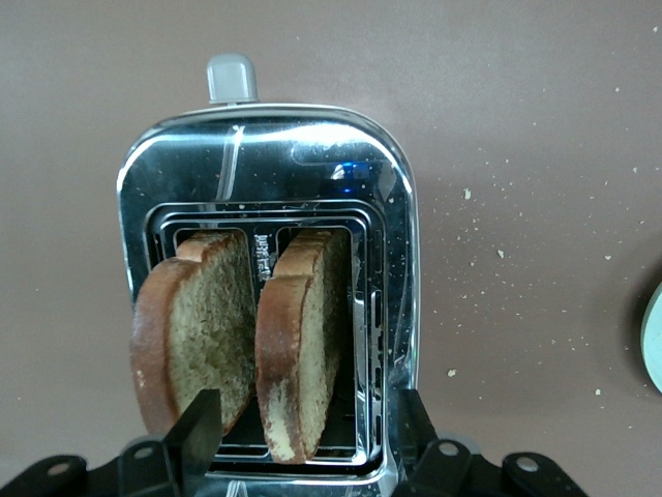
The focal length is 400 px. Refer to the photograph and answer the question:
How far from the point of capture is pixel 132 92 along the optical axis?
0.354 meters

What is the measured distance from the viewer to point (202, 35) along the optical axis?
337 mm

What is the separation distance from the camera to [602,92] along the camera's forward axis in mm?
330

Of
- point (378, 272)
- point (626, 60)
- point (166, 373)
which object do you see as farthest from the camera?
point (626, 60)

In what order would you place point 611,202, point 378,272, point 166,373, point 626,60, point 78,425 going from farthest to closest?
point 78,425 → point 611,202 → point 626,60 → point 378,272 → point 166,373

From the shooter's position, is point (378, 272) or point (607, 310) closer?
point (378, 272)

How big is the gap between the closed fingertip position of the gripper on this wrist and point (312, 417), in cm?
3.1

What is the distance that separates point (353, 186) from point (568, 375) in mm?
357

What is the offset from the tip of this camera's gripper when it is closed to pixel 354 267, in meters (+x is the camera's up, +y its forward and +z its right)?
(0.055, 0.034, 0.020)

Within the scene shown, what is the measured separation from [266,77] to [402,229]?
0.228m

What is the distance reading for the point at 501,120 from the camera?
1.120ft

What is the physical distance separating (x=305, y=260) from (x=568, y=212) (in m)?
0.287

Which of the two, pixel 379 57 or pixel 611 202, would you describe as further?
pixel 611 202

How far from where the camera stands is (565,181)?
35.2 centimetres

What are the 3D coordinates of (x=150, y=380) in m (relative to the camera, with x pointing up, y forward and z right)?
(-0.053, 0.166, -0.077)

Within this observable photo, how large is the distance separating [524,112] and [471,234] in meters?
0.113

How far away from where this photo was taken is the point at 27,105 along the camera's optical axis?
0.364 m

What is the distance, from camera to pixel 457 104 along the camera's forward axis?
0.340 metres

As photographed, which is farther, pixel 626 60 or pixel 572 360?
pixel 572 360

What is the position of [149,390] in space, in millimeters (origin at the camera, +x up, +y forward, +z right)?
(-58, 168, -78)

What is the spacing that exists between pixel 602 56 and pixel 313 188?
0.296 metres

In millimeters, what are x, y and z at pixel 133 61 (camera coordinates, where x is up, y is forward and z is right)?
(167, 347, -175)

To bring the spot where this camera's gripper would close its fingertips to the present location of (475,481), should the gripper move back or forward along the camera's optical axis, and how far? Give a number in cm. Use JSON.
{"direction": "back", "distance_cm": 6.2}

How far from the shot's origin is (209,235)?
8.04 inches

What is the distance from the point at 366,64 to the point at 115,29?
8.56 inches

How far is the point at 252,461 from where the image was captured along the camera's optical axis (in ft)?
0.770

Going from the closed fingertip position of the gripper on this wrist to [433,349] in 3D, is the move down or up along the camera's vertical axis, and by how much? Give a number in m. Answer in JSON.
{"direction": "down", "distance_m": 0.036}
